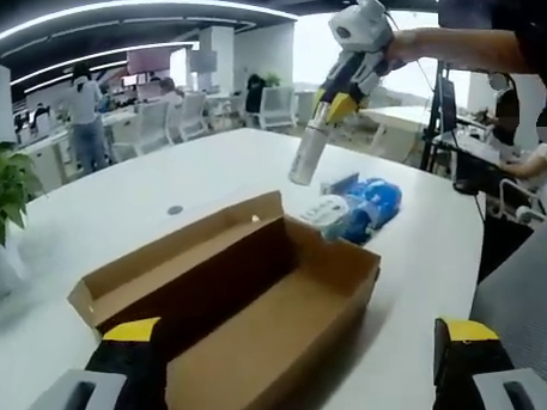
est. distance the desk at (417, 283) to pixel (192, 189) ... 57.1 centimetres.
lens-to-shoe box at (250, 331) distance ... 28.3 centimetres.
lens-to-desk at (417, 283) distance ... 33.6 centimetres.
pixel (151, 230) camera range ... 48.6 centimetres.
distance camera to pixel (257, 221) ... 41.3 centimetres.
